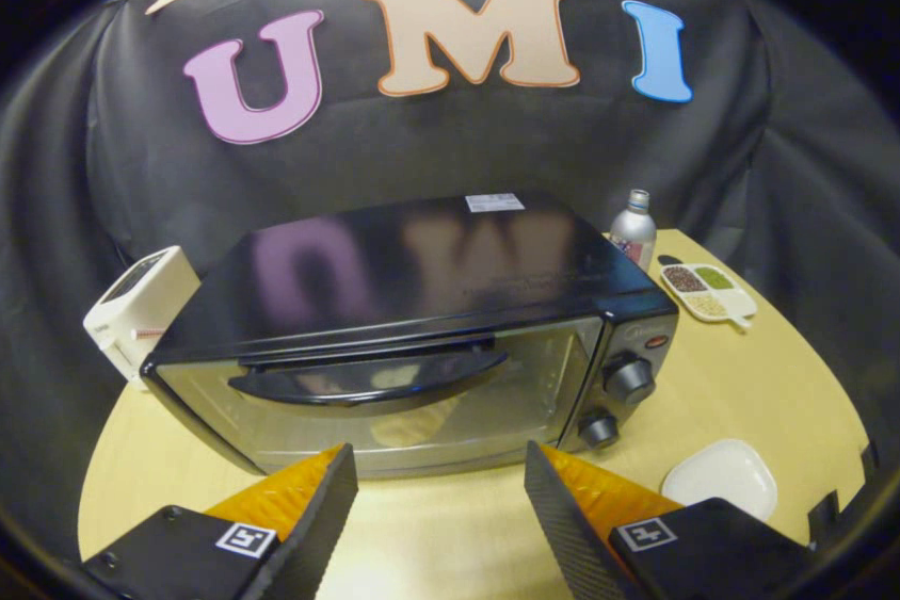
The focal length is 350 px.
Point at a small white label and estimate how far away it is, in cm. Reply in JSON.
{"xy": [494, 203], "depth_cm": 30.2}
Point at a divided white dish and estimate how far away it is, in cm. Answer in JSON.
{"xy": [708, 293], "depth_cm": 45.9}
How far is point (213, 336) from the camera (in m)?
0.177
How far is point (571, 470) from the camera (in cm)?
11.2
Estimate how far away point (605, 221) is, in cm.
69.3
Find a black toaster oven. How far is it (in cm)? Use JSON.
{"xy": [416, 333], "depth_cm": 17.1}
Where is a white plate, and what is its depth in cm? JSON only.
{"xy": [721, 476], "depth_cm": 22.9}
